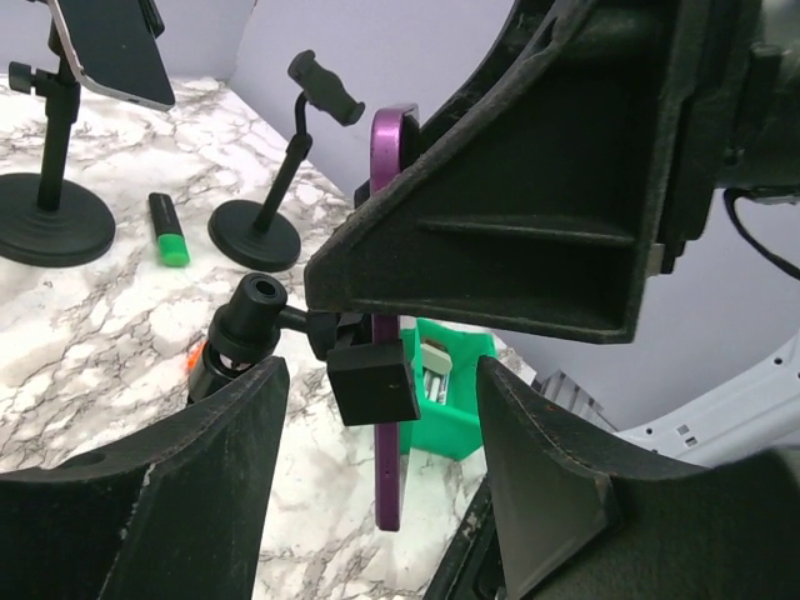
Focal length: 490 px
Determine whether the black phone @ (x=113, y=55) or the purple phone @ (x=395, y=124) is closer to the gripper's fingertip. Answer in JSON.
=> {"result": "purple phone"}
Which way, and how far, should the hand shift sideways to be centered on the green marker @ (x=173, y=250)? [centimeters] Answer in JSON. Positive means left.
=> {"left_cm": 22.9}
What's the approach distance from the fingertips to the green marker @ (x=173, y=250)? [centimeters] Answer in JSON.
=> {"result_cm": 28.2}
